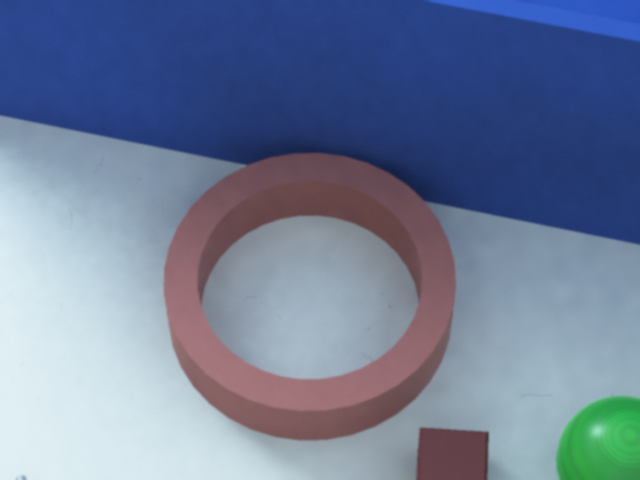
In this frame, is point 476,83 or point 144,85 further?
point 144,85

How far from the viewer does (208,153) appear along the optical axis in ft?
2.430

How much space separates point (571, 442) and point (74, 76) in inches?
8.49

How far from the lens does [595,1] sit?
773mm

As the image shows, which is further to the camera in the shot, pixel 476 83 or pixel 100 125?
pixel 100 125

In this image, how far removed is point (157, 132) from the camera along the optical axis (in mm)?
736

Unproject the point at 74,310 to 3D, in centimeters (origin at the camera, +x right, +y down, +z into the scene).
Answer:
(-8.5, 2.5, 71.3)

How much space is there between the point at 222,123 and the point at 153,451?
11.9cm

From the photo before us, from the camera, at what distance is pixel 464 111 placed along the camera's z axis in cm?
67.8

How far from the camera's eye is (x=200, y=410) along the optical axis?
694 mm

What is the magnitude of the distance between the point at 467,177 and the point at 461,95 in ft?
0.165

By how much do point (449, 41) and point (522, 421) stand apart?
13.5 centimetres

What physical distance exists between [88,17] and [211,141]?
0.244 feet

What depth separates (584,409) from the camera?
659mm

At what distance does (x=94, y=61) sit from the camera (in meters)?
0.705

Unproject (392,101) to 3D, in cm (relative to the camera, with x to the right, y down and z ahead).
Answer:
(2.4, -4.6, 68.3)

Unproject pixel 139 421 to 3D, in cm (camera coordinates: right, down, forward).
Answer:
(-6.1, 6.1, 69.2)

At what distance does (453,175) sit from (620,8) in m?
0.109

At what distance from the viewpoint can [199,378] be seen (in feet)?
2.246

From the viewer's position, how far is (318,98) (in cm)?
69.2
